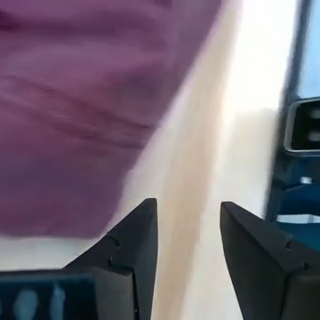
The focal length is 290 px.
Where does the hat at 32,98 sit relative to the end effector, in its frame, along all three axes? Move the gripper 6.7 centimeters left, 4.0 centimeters up and 2.7 centimeters forward.
